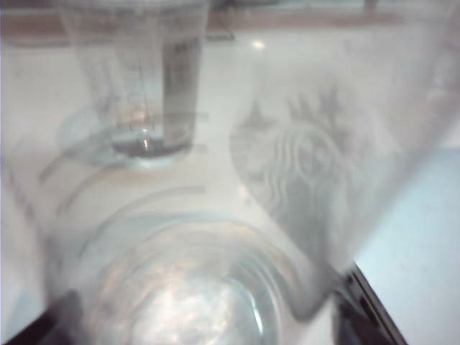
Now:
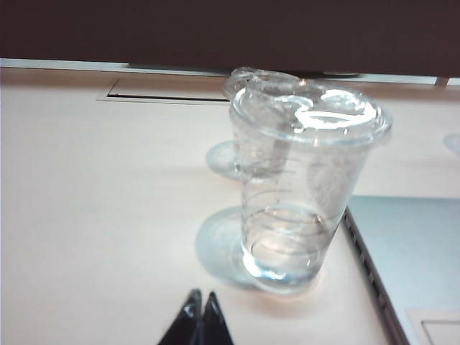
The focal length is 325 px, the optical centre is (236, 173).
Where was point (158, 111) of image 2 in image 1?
out of view
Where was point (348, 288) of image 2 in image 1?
out of view
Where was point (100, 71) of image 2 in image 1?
out of view
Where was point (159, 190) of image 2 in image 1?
out of view
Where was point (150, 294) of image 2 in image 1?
out of view
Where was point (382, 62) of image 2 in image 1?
out of view
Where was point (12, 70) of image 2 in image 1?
out of view
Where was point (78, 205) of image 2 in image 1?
out of view
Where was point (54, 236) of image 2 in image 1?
out of view
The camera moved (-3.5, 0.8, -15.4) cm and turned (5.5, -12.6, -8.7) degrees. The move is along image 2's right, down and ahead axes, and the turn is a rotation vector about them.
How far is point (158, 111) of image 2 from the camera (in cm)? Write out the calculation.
In image 1: out of view, so can't triangulate
Depth by eye ≈ 53.0 cm
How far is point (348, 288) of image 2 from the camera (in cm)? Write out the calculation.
In image 1: out of view, so can't triangulate
Depth by eye ≈ 26.5 cm
